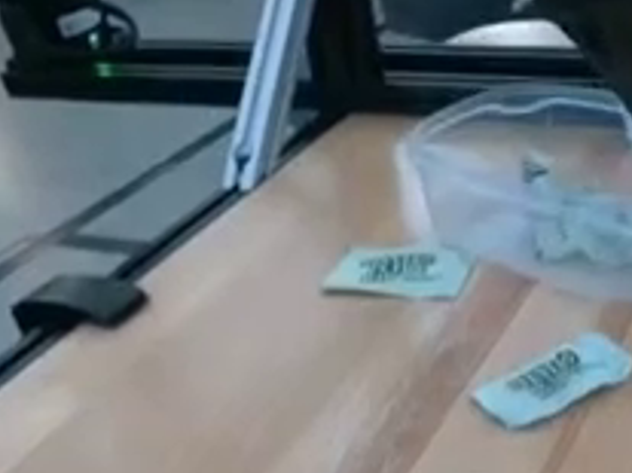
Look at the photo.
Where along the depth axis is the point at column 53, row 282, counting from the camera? 474 mm
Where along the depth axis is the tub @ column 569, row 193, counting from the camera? 378 mm
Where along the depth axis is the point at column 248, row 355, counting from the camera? 402 mm
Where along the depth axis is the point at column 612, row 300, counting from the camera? 384 mm
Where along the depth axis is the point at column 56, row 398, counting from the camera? 403 mm
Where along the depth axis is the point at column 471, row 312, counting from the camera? 396 mm
